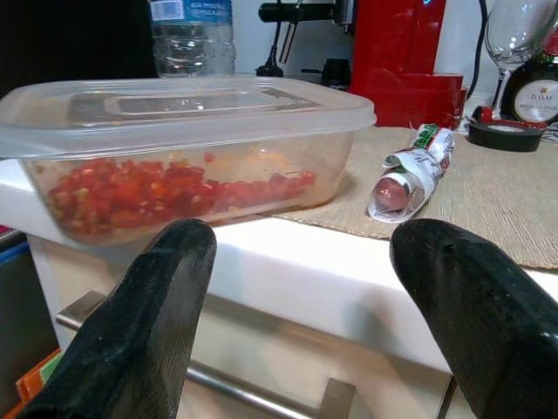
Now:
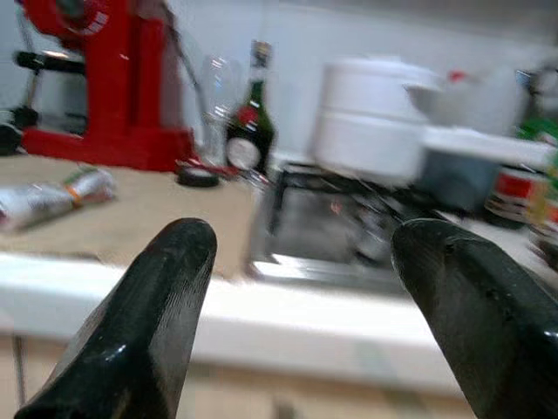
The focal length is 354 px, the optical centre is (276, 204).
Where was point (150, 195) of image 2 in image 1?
[480, 160]
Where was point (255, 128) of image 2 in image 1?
out of view
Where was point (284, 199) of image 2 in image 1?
out of view
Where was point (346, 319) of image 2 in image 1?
out of view
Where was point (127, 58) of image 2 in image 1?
out of view
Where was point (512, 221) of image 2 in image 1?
out of view
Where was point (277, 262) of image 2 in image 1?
out of view
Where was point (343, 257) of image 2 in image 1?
out of view
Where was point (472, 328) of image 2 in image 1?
on the gripper
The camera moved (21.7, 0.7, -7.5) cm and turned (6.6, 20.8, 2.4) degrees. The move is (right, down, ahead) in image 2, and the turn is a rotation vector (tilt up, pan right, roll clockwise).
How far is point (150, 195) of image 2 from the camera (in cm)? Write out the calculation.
In image 1: (480, 160)
Lens distortion: small
With the camera's turn undone = (480, 160) rotated by (-6.6, -20.8, -2.4) degrees = (331, 199)
Disparity in x = 331 - 150 = 181 px
Pixels from centre = 331 - 276 = 55 px
Depth = (focal length * move right - pixels from centre * move ahead) / disparity = (354 * 21.7 - 55 * (-7.5)) / 181 = (7681.8 - (-412.5)) / 181 = 8094.3 / 181 = 44.7 cm
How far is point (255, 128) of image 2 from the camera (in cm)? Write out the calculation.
In image 1: out of view, so can't triangulate
Estimated depth: about 64.0 cm
